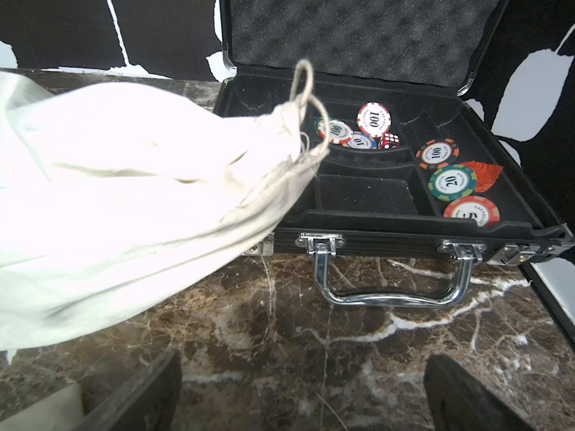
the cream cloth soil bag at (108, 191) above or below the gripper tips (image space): above
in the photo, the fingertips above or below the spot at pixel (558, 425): above
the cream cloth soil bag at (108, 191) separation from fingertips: 94 mm
